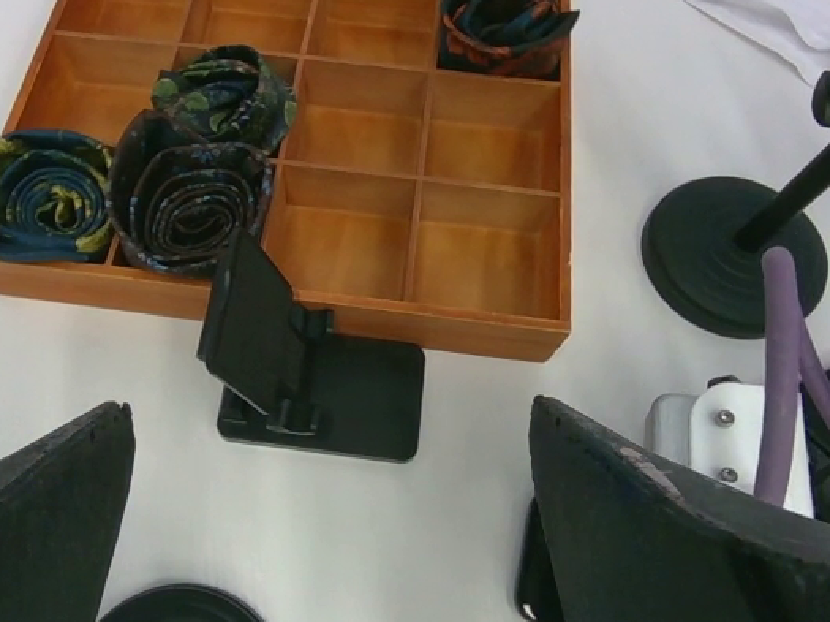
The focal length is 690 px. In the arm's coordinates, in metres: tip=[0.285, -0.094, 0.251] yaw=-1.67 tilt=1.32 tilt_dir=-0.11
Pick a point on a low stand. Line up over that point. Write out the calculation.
Low stand: at (283, 360)
Going straight down, the gripper lands at: (332, 556)
Gap right in the image ≈ -0.024 m
Gap up in the image ≈ 0.086 m
Image right, in the arm's axes = (cos(yaw), sin(yaw)) = (cos(-1.67), sin(-1.67)) = (-0.099, -0.995)
Image up, in the arm's axes = (-sin(yaw), cos(yaw)) = (0.995, -0.099)
Move = gap right · image right + gap up · image up = -0.024 · (-0.099, -0.995) + 0.086 · (0.995, -0.099) = (0.088, 0.015) m
New position = tip + move = (0.285, -0.094) + (0.088, 0.015) = (0.373, -0.079) m
Distance to move = √(0.088² + 0.015²) = 0.089 m
Lined up before moving (within 0.02 m)? 0.089 ≥ 0.02, so no
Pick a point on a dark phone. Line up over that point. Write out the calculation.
Dark phone: at (535, 591)
Going straight down, the gripper lands at: (332, 556)
Gap right in the image ≈ 0.105 m
Gap up in the image ≈ -0.020 m
Image right, in the arm's axes = (cos(yaw), sin(yaw)) = (cos(-1.67), sin(-1.67)) = (-0.099, -0.995)
Image up, in the arm's axes = (-sin(yaw), cos(yaw)) = (0.995, -0.099)
Move = gap right · image right + gap up · image up = 0.105 · (-0.099, -0.995) + (-0.020) · (0.995, -0.099) = (-0.030, -0.102) m
New position = tip + move = (0.285, -0.094) + (-0.030, -0.102) = (0.255, -0.196) m
Distance to move = √((-0.030)² + (-0.102)²) = 0.106 m
Lined up before moving (within 0.02 m)? 0.106 ≥ 0.02, so no
